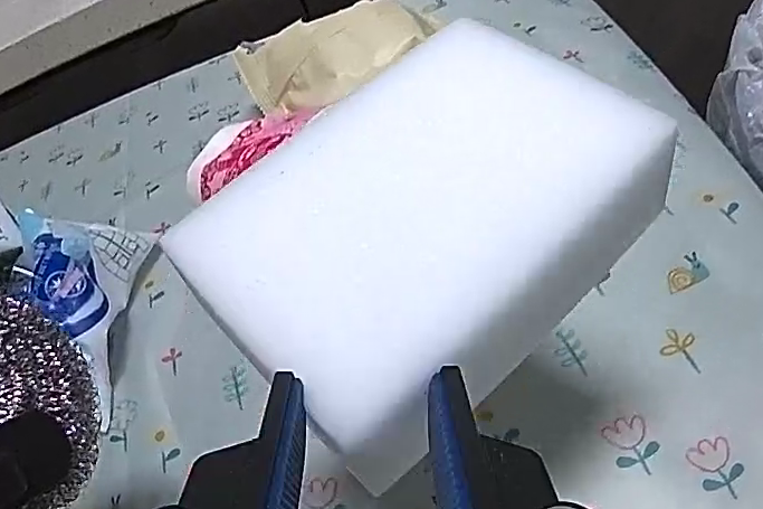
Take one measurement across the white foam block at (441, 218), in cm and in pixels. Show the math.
Real size ≈ 7.1 cm
Opposite edges: (337, 103), (548, 336)
Apparent size = √((548 - 337)² + (336 - 103)²) = 314 px
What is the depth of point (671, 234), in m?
0.27
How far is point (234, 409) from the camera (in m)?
0.28
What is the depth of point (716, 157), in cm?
28.8
